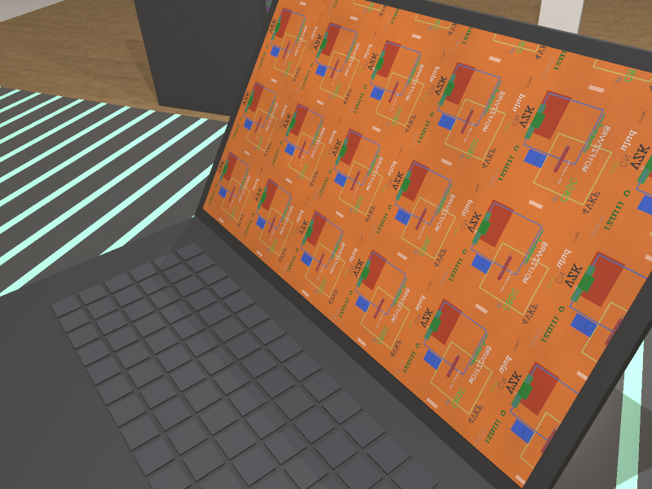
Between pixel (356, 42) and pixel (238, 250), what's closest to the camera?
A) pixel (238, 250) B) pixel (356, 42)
B)
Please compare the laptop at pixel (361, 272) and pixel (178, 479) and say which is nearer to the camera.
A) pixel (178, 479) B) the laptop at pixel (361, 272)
A)
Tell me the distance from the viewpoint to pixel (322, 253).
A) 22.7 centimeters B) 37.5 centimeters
B)
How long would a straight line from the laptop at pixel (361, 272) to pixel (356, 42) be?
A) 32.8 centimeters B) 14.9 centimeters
B)
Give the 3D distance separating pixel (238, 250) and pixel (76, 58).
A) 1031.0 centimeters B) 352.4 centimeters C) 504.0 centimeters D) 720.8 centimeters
B)
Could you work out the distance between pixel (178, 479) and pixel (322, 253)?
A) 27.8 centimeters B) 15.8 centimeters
B)
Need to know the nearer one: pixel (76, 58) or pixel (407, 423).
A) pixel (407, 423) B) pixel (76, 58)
A)
